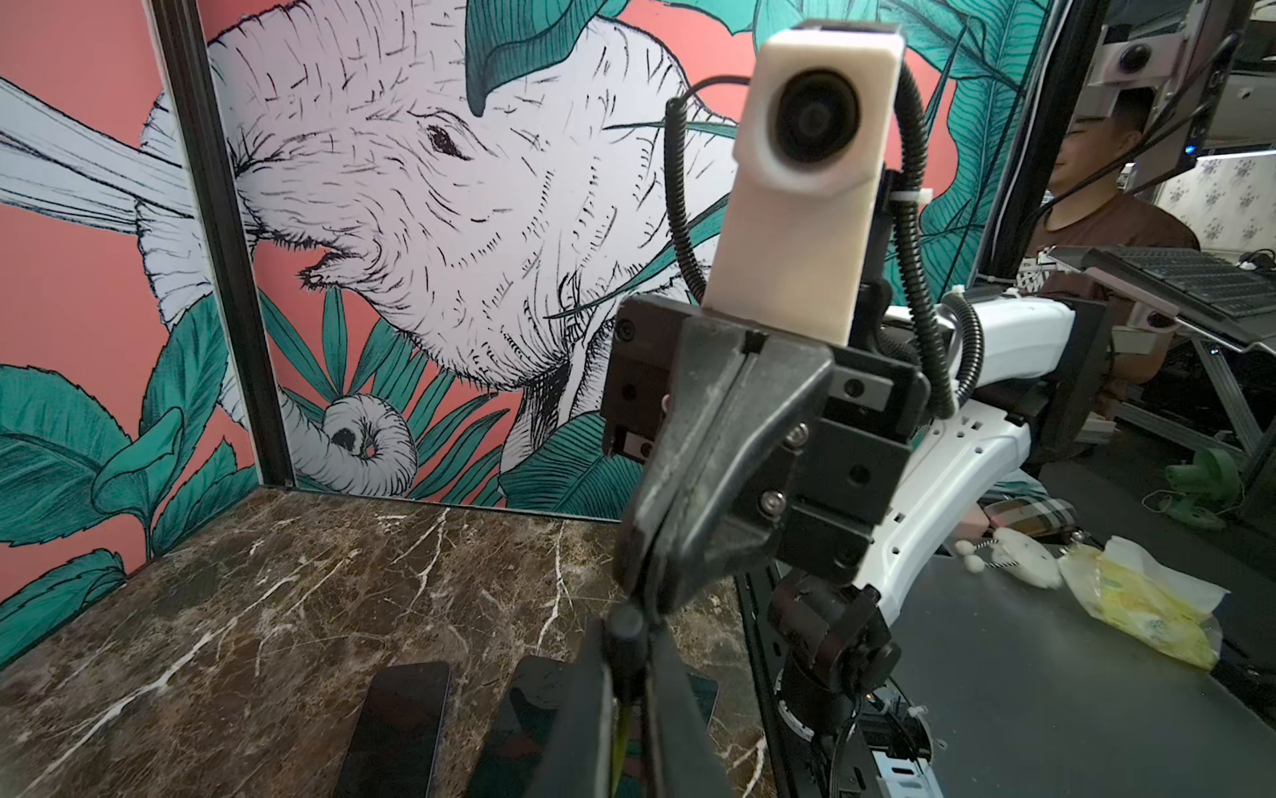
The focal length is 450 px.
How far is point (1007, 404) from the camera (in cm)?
37.8
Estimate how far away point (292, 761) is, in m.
0.36
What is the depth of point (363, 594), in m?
0.52
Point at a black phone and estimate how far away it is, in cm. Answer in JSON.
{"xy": [387, 766], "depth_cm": 35.8}
